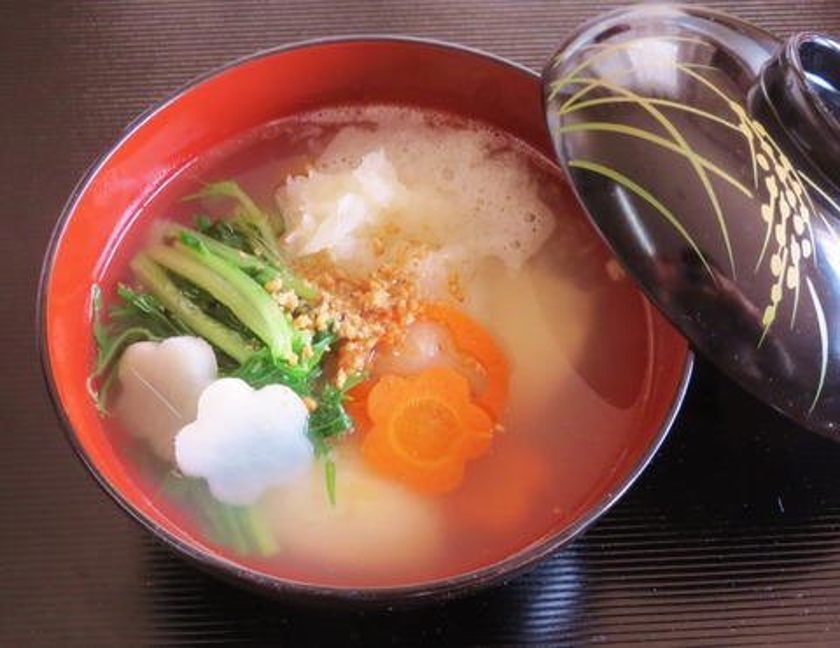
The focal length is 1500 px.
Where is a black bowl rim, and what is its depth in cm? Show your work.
Pixel: (277, 582)
Opposite edges: (109, 146), (471, 592)
Size in the image = √((471 - 109)² + (592 - 146)²) = 574 px
True size ≈ 9.8 cm
Depth = focal length × true size / size in the image = 1500 × 9.8 / 574 = 25.6 cm
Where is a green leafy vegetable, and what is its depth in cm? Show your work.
Pixel: (226, 312)
Opposite edges: (139, 253), (345, 393)
Size in the image = √((345 - 139)² + (393 - 253)²) = 249 px
True size ≈ 5.0 cm
Depth = focal length × true size / size in the image = 1500 × 5.0 / 249 = 30.1 cm
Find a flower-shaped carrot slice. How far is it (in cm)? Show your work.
Pixel: (426, 429)
Opposite edges: (373, 426), (492, 433)
Size in the image = √((492 - 373)² + (433 - 426)²) = 119 px
True size ≈ 2.4 cm
Depth = focal length × true size / size in the image = 1500 × 2.4 / 119 = 30.3 cm
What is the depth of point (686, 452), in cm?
30.7
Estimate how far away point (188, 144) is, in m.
0.33
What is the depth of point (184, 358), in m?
0.29
